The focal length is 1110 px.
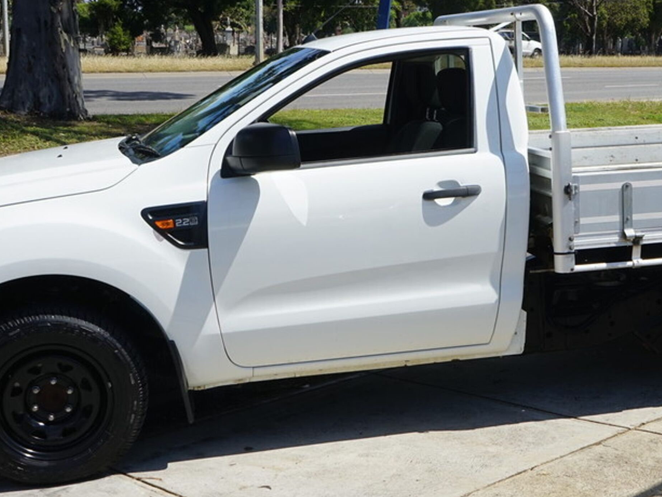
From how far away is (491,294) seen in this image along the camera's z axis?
17.3 feet

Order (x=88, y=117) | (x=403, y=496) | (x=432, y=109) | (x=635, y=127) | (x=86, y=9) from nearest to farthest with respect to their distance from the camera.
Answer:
(x=403, y=496) < (x=432, y=109) < (x=635, y=127) < (x=88, y=117) < (x=86, y=9)

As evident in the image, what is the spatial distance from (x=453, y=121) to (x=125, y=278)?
1.72m

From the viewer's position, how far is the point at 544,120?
39.4 ft

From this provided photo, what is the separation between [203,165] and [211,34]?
48.6 m

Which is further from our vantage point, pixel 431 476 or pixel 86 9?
pixel 86 9

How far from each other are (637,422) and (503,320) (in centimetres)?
87

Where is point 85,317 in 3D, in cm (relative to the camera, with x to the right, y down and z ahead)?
(-104, 29, 483)

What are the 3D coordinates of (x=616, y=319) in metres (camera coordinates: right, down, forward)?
(1.48, 0.37, 5.74)

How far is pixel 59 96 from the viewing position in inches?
637

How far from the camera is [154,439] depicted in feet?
18.2

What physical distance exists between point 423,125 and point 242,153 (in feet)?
3.51

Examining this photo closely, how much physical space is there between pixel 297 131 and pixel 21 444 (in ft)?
7.68

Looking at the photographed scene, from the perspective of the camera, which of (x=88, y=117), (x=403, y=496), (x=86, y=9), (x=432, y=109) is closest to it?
(x=403, y=496)

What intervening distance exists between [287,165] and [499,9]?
5.59 ft

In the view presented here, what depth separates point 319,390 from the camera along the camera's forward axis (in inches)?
245

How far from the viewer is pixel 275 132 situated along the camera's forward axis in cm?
481

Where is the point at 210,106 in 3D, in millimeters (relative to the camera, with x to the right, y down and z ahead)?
(-587, -694, 5491)

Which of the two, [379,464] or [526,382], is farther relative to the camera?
[526,382]

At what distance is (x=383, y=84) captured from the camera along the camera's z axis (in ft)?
19.5

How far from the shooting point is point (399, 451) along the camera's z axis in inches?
205

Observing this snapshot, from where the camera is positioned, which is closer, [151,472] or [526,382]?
[151,472]

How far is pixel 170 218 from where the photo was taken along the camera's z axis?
487 centimetres
